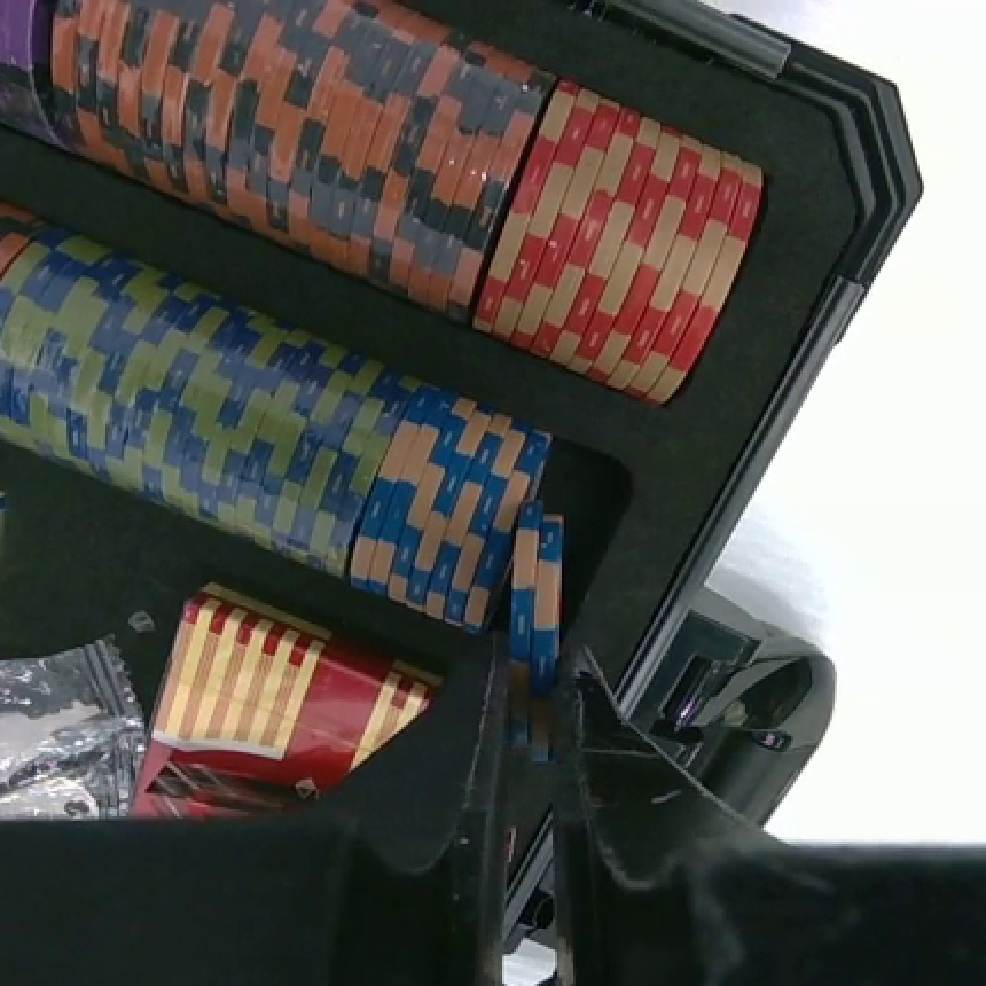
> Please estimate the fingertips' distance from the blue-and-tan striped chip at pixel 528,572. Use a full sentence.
The straight-line distance between the gripper tips and the blue-and-tan striped chip at pixel 528,572 is 0.9 inches.
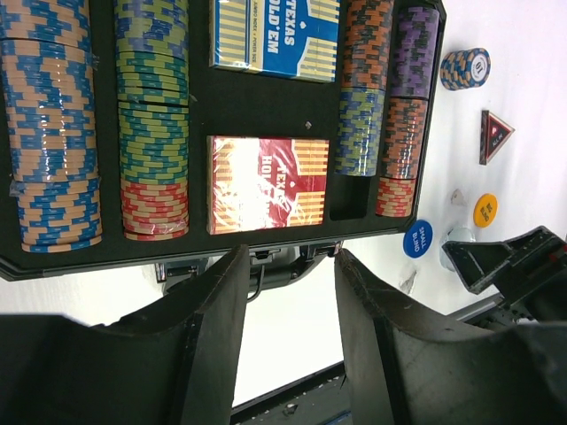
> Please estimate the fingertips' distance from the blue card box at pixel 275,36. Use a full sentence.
The straight-line distance between the gripper tips and the blue card box at pixel 275,36 is 5.9 inches.
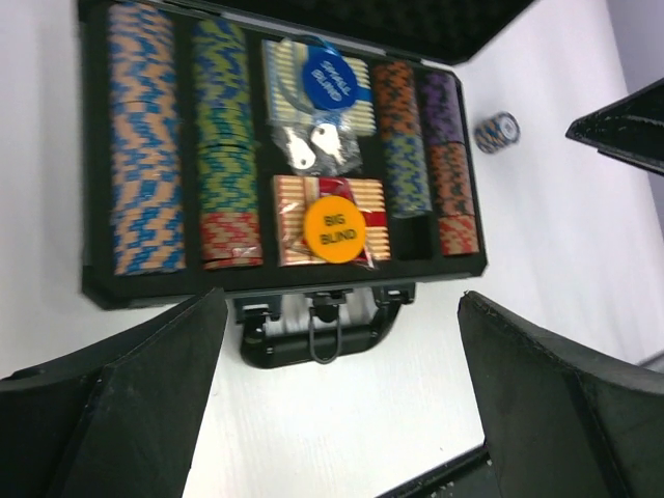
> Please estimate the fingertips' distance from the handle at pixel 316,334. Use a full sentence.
The straight-line distance between the gripper tips and the handle at pixel 316,334 is 7.3 inches.
